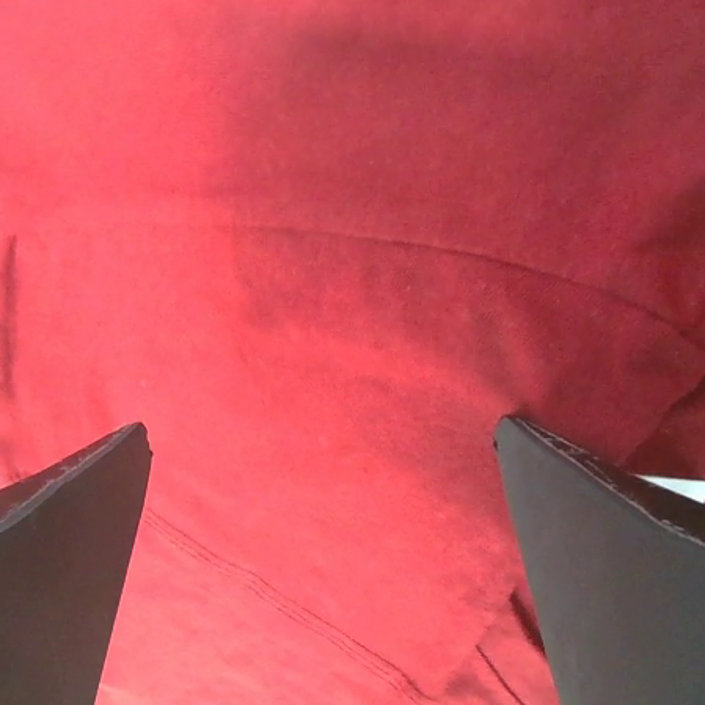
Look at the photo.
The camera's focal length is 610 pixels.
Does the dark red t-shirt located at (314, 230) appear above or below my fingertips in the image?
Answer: above
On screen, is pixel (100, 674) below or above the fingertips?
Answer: below
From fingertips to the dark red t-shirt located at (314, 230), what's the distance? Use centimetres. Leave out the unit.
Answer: 5.2
